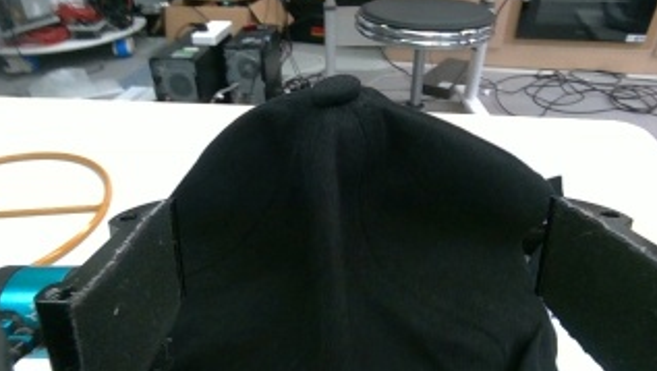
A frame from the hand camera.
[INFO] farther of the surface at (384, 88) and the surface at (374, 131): the surface at (384, 88)
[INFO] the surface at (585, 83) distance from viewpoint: 2363 mm
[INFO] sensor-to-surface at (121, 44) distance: 2757 mm
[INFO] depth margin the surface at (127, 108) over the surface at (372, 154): 277 mm
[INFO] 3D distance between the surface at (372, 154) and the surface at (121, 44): 3038 mm
